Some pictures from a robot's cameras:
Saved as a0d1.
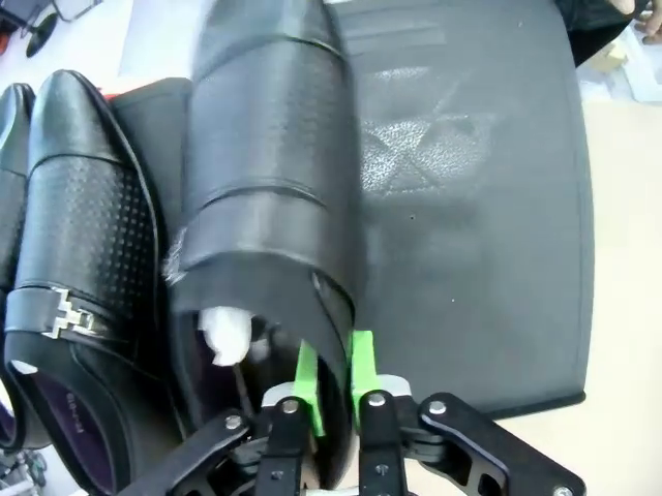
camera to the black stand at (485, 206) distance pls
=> 18.5 cm.
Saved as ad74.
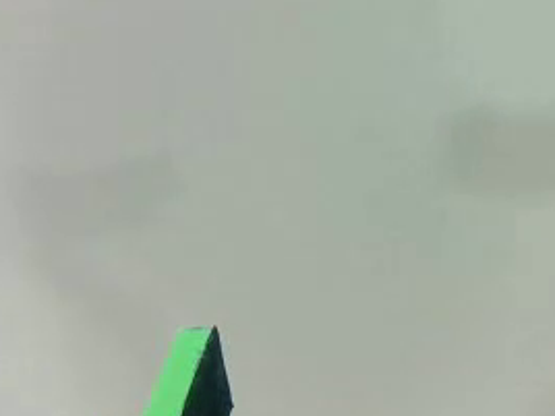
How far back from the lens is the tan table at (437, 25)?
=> 32.0 cm.
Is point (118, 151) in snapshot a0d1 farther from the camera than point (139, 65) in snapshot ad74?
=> No.
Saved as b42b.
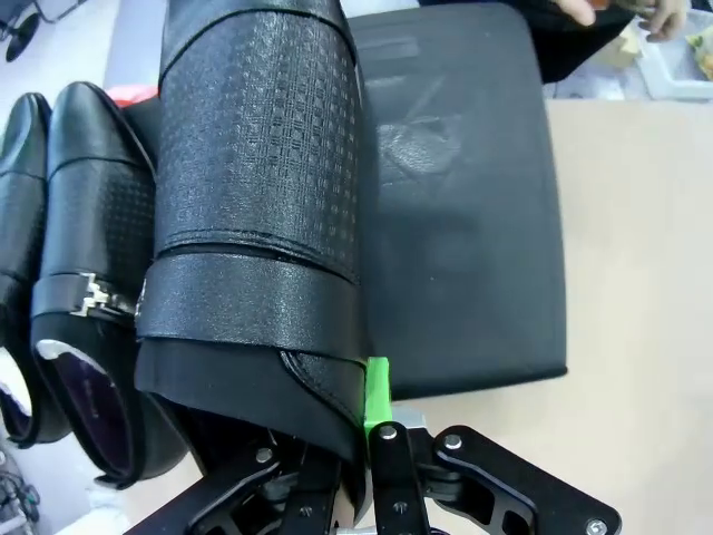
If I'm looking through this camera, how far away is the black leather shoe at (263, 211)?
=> 9.6 cm.
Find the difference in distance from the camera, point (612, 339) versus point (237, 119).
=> 20.5 cm.
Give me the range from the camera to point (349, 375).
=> 10.6 cm.
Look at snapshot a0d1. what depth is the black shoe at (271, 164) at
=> 13.4 cm.
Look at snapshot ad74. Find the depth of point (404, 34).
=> 32.6 cm.
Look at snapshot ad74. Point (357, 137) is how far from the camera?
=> 34.7 cm.
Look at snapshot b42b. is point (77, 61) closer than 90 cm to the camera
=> No.
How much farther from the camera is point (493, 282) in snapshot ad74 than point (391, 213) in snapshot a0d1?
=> 15.2 cm.
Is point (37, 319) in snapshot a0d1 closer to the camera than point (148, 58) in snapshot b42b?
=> Yes.
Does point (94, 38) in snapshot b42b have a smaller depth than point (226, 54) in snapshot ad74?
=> No.
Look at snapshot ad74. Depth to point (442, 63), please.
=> 32.4 cm.
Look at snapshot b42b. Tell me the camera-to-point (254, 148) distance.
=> 9.7 cm.
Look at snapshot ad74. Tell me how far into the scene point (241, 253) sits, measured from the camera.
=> 38.4 cm.
